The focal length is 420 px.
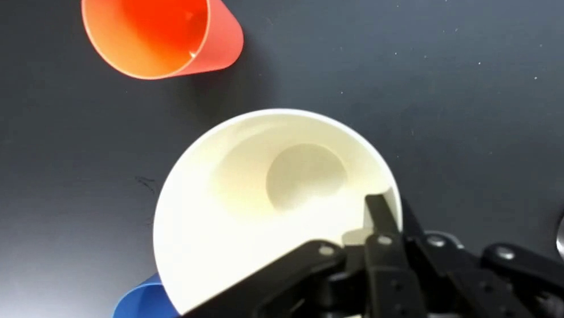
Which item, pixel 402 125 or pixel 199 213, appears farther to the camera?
pixel 402 125

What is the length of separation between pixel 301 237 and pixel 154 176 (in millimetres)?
284

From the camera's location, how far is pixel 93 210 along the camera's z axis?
1.624 ft

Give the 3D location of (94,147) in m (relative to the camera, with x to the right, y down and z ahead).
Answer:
(-0.206, -0.013, 0.482)

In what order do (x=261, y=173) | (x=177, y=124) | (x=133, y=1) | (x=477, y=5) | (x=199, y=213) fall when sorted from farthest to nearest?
1. (x=177, y=124)
2. (x=477, y=5)
3. (x=133, y=1)
4. (x=261, y=173)
5. (x=199, y=213)

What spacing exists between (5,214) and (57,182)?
0.264 ft

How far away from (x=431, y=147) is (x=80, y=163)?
15.18 inches

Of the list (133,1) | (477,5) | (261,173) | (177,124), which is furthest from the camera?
(177,124)

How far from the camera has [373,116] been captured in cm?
42.7

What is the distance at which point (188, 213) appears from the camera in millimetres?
196

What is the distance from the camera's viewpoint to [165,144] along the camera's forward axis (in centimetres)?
46.8

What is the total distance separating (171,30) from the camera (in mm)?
422

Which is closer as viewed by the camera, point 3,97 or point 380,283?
point 380,283

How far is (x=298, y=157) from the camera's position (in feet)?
0.756

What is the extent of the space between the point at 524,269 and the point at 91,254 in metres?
0.498

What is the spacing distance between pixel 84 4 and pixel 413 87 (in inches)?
11.48

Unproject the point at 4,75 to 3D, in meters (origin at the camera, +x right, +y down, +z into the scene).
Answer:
(-0.300, -0.090, 0.483)

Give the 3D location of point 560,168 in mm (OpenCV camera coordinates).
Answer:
(283, 10, 406)

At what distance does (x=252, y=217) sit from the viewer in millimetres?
229

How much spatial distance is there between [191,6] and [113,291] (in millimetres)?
338

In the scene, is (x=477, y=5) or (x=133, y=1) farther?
(x=477, y=5)

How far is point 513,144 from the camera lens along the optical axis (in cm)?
41.0

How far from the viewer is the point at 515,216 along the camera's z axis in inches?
16.56
